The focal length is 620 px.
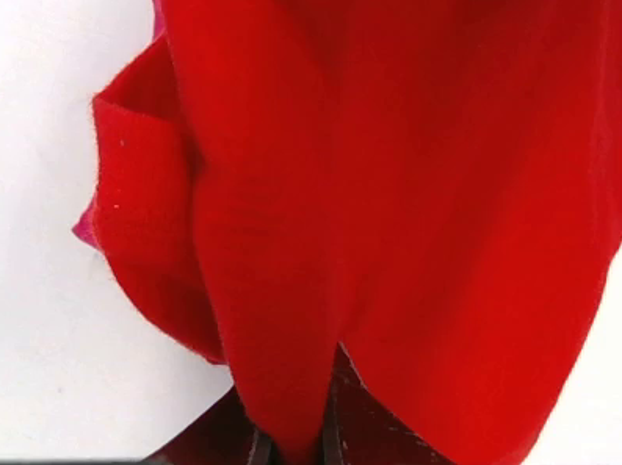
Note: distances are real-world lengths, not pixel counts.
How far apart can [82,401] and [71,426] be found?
16 mm

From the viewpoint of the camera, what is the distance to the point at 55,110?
1.066ft

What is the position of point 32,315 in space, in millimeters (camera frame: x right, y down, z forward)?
(-153, 45, 332)

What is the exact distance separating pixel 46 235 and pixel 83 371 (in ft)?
0.249

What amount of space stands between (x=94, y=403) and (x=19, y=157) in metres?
0.137

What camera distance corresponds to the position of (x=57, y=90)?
0.324m

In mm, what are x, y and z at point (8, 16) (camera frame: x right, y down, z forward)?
(-158, -112, 327)

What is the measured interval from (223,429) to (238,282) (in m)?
0.024

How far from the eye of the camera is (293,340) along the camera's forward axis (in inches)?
4.03

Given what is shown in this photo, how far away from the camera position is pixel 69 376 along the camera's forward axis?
1.083ft

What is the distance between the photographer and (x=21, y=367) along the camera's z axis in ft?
1.098

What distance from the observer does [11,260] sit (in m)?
0.333

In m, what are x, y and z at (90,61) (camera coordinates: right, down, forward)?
(-0.114, -0.086, 0.321)

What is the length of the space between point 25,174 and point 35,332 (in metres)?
0.085

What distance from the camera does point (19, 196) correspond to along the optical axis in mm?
331

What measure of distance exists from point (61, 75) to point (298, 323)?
27.2cm

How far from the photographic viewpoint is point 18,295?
333mm

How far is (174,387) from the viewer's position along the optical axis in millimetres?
320
